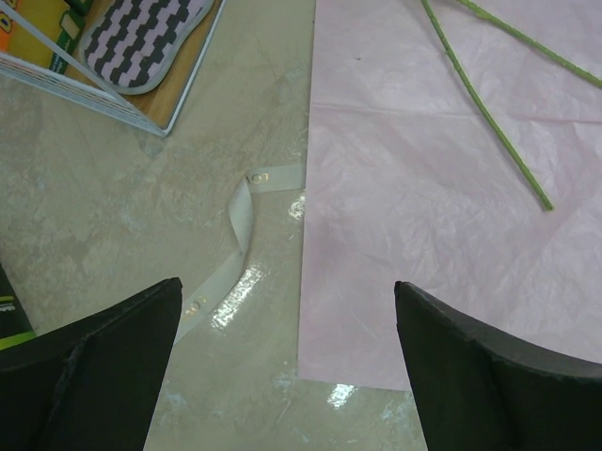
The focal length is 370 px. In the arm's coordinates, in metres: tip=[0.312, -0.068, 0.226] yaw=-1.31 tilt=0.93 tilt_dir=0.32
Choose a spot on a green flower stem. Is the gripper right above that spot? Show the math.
Green flower stem: at (548, 207)
Spot straight below the gripper: (313, 272)
Error right in the image ≈ 0.225 m
Error up in the image ≈ 0.062 m
Image right, in the arm's axes = (cos(yaw), sin(yaw)) = (cos(-1.31), sin(-1.31)) = (0.258, -0.966)
Image up, in the arm's axes = (-sin(yaw), cos(yaw)) = (0.966, 0.258)
Move = error right × image right + error up × image up = 0.225 × (0.258, -0.966) + 0.062 × (0.966, 0.258) = (0.118, -0.201) m
New position = tip + move = (0.312, -0.068) + (0.118, -0.201) = (0.430, -0.269) m
Distance to move = √(0.118² + (-0.201)²) = 0.233 m
Lined up (within 0.02 m)? 0.233 ≥ 0.02, so no
